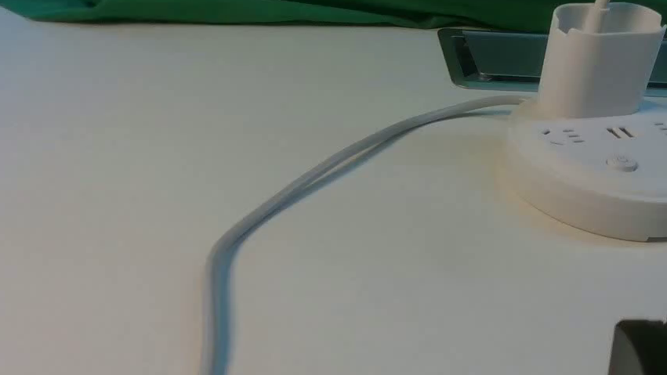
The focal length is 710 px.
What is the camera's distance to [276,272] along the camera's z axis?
13.73 inches

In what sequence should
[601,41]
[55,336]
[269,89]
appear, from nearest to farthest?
[55,336]
[601,41]
[269,89]

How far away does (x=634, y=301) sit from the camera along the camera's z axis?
335mm

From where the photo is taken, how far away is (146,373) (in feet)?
0.98

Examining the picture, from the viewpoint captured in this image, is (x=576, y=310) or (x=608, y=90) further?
(x=608, y=90)

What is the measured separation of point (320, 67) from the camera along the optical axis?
1.759 feet

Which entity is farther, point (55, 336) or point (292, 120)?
point (292, 120)

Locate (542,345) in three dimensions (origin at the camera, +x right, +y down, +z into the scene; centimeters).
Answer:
(9.4, 7.1, 31.1)

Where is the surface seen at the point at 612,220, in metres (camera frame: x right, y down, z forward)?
(0.149, 0.018, 0.368)

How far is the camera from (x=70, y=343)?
1.019 feet

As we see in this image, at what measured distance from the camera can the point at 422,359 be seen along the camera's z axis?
30.4 cm

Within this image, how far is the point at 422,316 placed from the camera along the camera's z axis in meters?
0.33

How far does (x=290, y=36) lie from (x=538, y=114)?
0.764 feet

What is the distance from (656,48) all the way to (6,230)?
36.9 centimetres

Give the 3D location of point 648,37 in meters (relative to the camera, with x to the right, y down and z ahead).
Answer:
(0.180, -0.086, 0.392)

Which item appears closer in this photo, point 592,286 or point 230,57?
point 592,286

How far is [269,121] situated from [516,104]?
0.573 feet

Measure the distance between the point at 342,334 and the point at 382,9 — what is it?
0.36m

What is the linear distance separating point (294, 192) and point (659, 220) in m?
0.20

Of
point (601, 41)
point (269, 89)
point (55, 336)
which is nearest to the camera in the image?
point (55, 336)

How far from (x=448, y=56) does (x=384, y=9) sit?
82 mm

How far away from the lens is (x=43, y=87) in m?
0.50

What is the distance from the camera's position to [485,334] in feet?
1.04
